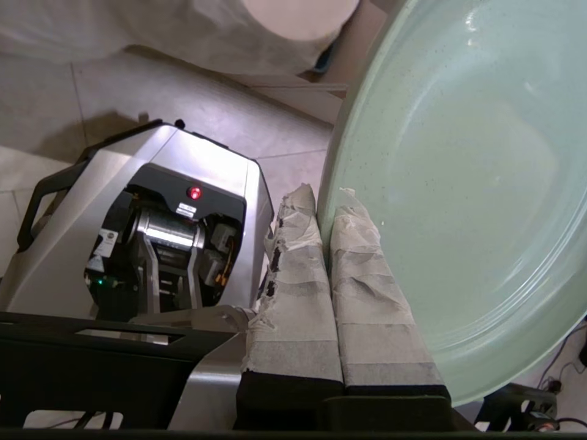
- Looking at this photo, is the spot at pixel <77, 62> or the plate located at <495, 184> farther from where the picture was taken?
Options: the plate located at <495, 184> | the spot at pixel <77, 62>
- the spot at pixel <77, 62>
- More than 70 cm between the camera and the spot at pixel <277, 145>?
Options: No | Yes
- Yes
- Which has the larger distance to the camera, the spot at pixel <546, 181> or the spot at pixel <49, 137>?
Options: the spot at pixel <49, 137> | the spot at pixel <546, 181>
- the spot at pixel <49, 137>
